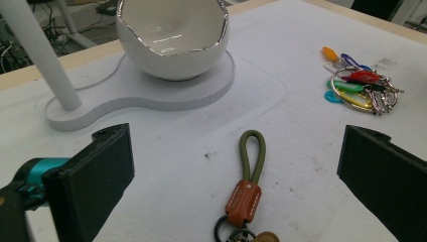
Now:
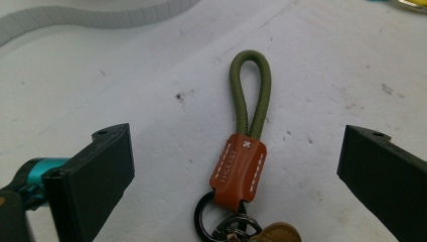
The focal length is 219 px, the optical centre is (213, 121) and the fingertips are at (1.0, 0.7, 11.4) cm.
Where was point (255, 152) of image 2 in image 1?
[254, 191]
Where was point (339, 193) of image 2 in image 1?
[309, 224]
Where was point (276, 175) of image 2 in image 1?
[267, 210]
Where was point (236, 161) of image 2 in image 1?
[242, 196]
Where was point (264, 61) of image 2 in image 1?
[261, 136]
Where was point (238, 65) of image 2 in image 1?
[245, 138]
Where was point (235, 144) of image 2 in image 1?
[241, 186]
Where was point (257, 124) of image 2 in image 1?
[256, 175]
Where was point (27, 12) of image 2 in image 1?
[120, 99]
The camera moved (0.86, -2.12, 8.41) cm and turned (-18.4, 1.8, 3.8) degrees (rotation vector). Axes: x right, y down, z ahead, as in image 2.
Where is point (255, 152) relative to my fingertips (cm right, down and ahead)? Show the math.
Match in image 1: (254, 191)
Lens distortion: small
Corrected for the turn = (254, 191) rotated by (18.4, -1.8, -3.8) degrees = (247, 116)
Disparity in y = 116 − 152 = -36 px
Pixels from centre = 116 − 121 = -5 px
Depth = (focal length × move down − pixels from centre × move ahead) / disparity = (219 × (-2.12) − (-5) × 8.41) / (-36) = (-464.28 − (-42.05)) / (-36) = -422.23 / (-36) = 11.7 cm
Right of the camera = (x − centre x) × depth / focal length = (255 − 213) × 11.7 / 219 = 2.2 cm
Down from the camera = (y − centre y) × depth / focal length = (152 − 121) × 11.7 / 219 = 1.7 cm
From the fingertips = (right, down, depth) − fingertips = (2.2, 1.7, 11.7) − (1.0, 0.7, 11.4) = (1.2, 1.0, 0.3) cm
Between the fingers? maybe
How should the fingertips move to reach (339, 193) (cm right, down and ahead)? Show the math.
Match in image 1: (309, 224)
Lens distortion: small
Corrected for the turn = (309, 224) rotated by (18.4, -1.8, -3.8) degrees = (297, 141)
Disparity in y = 141 − 193 = -52 px
Pixels from centre = 141 − 121 = 20 px
Depth = (focal length × move down − pixels from centre × move ahead) / disparity = (219 × (-2.12) − 20 × 8.41) / (-52) = (-464.28 − 168.2) / (-52) = -632.48 / (-52) = 12.2 cm
Right of the camera = (x − centre x) × depth / focal length = (339 − 213) × 12.2 / 219 = 7.0 cm
Down from the camera = (y − centre y) × depth / focal length = (193 − 121) × 12.2 / 219 = 4.0 cm
From the fingertips = (right, down, depth) − fingertips = (7.0, 4.0, 12.2) − (1.0, 0.7, 11.4) = (6.0, 3.3, 0.8) cm
Between the fingers? no
